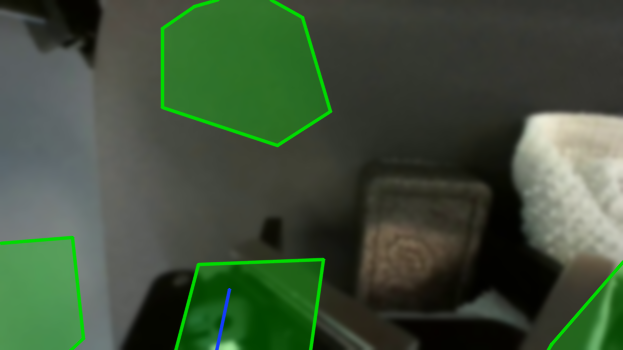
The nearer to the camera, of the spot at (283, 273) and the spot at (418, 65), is the spot at (283, 273).
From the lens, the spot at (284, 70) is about 183 mm away.
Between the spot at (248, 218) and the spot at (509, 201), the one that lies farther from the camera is the spot at (248, 218).
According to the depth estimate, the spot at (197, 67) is 187 mm from the camera.
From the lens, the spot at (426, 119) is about 180 mm away.
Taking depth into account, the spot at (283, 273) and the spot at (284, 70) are 113 mm apart.
